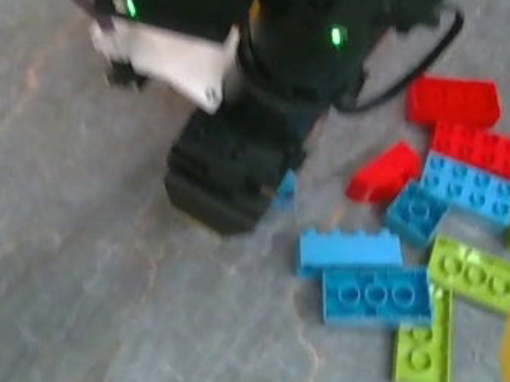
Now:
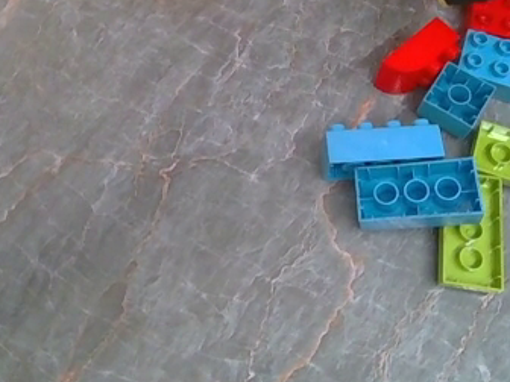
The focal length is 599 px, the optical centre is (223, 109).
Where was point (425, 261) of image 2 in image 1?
[381, 360]
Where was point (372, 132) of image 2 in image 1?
[341, 238]
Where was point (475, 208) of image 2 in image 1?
[426, 314]
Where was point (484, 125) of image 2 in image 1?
[440, 238]
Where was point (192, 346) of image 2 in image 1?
out of view
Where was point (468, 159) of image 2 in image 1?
[422, 269]
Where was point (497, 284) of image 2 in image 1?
out of view
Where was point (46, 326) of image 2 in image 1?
out of view
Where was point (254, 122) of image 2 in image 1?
hidden
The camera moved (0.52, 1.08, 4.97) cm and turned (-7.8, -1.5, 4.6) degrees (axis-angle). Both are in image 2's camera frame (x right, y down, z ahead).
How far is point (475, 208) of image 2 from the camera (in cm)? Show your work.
Same point in image 1: (426, 314)
Lens distortion: small
With the camera's turn undone = (426, 314) rotated by (7.8, 1.5, -4.6) degrees = (449, 211)
Disparity in x = 449 - 475 = -26 px
Pixels from centre = 449 - 223 = 226 px
Depth = (focal length * move right - pixels from centre * move ahead) / disparity = (599 * 0.52 - 226 * 4.97) / (-26) = (311.48 - 1123.22) / (-26) = -811.74 / (-26) = 31.2 cm
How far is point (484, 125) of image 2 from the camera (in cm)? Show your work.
Same point in image 1: (440, 238)
Lens distortion: small
With the camera's turn undone = (440, 238) rotated by (7.8, 1.5, -4.6) degrees = (460, 137)
Disparity in x = 460 - 484 = -24 px
Pixels from centre = 460 - 223 = 237 px
Depth = (focal length * move right - pixels from centre * move ahead) / disparity = (599 * 0.52 - 237 * 4.97) / (-24) = (311.48 - 1177.89) / (-24) = -866.41 / (-24) = 36.1 cm
